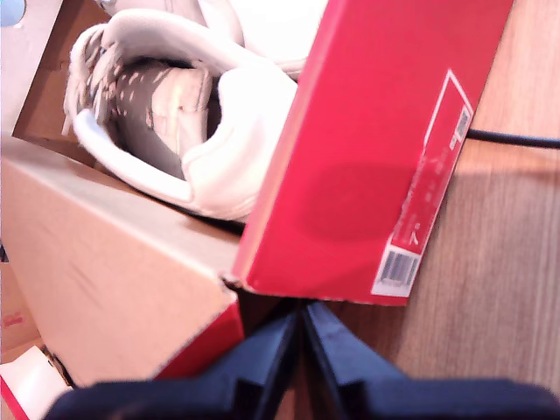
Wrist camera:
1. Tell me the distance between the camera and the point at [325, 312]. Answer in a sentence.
The depth is 4.4 inches.
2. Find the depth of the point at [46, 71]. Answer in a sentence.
The camera is 13.2 inches from the point at [46, 71].
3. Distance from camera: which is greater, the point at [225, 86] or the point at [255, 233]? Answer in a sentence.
I'd go with the point at [225, 86].
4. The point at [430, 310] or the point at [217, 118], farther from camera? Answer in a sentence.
The point at [217, 118] is farther.
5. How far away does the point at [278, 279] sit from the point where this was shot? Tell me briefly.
About 4.2 inches from the camera.
